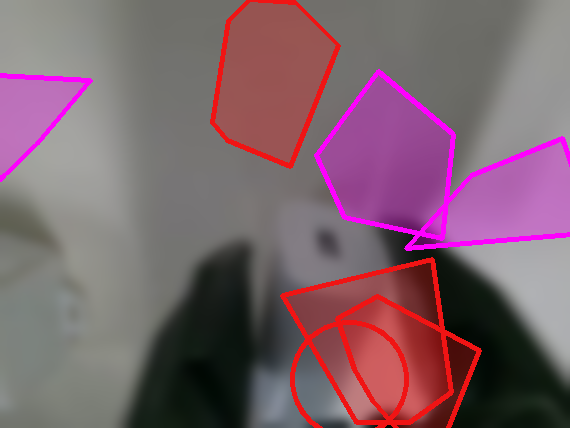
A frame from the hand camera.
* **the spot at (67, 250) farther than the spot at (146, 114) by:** 1.3 in
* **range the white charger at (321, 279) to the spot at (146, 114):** 2.7 in
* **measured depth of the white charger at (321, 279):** 3.2 in
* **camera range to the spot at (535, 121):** 3.3 in
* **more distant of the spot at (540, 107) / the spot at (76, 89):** the spot at (76, 89)
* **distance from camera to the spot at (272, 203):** 4.3 in
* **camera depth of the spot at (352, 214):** 3.9 in
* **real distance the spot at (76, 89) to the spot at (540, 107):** 4.7 in
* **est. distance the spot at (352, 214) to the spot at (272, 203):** 0.9 in
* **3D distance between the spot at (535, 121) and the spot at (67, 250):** 5.9 in
